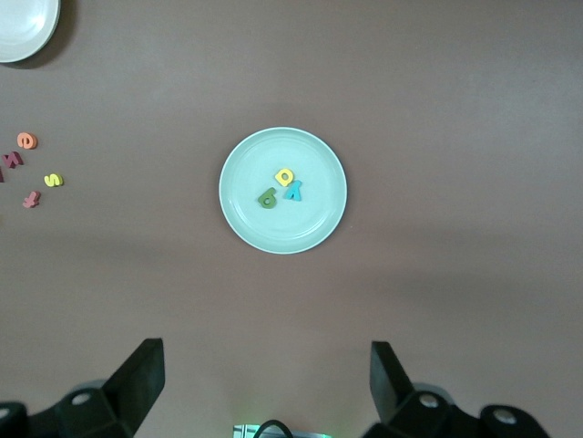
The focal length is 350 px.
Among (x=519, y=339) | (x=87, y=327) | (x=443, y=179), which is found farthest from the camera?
(x=87, y=327)

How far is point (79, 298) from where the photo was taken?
0.638 meters

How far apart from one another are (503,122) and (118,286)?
693 mm

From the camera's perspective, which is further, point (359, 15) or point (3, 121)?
point (3, 121)

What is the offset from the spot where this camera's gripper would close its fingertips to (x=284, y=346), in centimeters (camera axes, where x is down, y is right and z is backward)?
(16.9, -0.6, -47.6)

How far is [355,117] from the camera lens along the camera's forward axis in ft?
1.771

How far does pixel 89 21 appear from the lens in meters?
0.525

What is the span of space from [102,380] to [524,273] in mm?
794

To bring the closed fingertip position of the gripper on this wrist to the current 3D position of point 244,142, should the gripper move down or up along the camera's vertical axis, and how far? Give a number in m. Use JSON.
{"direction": "up", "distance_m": 0.176}

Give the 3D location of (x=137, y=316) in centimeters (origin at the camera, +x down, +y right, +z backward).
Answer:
(17.5, -28.7, -64.1)

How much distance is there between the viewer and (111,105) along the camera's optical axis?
0.553 metres

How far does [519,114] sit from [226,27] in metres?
0.458

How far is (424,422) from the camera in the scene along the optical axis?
95 mm

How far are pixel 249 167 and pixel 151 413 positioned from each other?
1.734 feet

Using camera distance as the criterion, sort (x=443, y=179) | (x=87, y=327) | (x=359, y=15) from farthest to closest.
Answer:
(x=87, y=327) > (x=443, y=179) > (x=359, y=15)

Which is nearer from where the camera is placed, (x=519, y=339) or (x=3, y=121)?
(x=3, y=121)

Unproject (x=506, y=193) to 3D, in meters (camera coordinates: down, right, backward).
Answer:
(-0.042, 0.338, -0.556)

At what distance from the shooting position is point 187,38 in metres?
0.525

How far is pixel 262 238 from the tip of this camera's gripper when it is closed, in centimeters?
41.9

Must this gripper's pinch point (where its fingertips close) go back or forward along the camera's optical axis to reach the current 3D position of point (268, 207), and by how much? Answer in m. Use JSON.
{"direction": "forward", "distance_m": 0.408}

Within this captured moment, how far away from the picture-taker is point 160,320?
641 millimetres

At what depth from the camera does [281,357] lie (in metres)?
0.646

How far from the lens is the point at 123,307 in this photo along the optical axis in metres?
0.638

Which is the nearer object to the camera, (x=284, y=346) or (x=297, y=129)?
(x=297, y=129)

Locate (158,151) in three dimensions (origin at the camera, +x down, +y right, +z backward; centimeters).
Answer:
(-11.1, -21.9, -56.8)

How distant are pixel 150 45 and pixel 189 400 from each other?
631mm

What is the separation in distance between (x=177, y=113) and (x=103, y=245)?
26.6 cm
